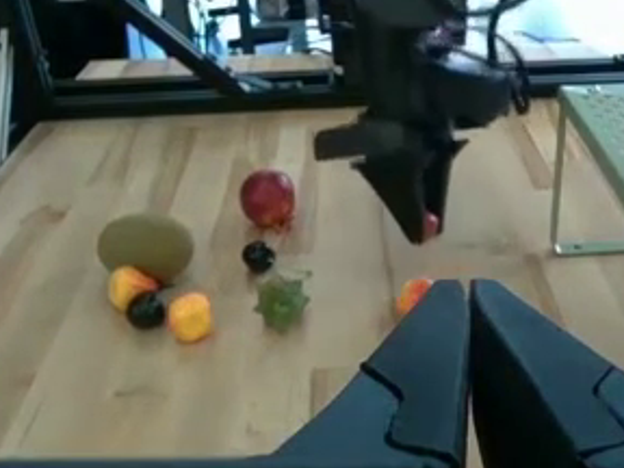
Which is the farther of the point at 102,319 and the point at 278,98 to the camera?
the point at 278,98

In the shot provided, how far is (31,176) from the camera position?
719 mm

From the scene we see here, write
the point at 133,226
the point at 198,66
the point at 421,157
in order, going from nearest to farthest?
the point at 421,157 → the point at 133,226 → the point at 198,66

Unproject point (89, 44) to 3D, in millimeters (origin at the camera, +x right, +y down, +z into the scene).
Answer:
(-286, -249, 961)

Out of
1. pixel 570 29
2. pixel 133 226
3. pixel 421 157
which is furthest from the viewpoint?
pixel 570 29

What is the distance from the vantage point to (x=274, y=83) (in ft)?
2.697

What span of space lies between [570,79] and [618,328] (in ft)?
1.370

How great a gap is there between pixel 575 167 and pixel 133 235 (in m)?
0.400

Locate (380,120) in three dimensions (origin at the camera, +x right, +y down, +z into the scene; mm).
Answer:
(45, -74, 458)

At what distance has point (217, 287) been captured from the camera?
545mm

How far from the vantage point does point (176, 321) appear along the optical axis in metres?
0.488

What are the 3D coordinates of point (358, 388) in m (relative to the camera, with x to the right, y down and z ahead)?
(0.005, 0.016, 0.072)

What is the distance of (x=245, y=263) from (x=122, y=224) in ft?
0.309

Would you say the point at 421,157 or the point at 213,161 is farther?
the point at 213,161

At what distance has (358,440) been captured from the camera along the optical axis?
62mm

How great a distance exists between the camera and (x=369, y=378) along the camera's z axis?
2.92 inches

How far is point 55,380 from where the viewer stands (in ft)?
1.574

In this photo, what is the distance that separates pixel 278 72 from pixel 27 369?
1.586 feet

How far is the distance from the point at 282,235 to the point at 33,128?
0.370 metres

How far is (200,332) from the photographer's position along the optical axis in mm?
489

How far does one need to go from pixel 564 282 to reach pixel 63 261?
39.0cm

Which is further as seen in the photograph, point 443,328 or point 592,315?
point 592,315

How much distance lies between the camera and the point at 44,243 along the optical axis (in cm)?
61.6
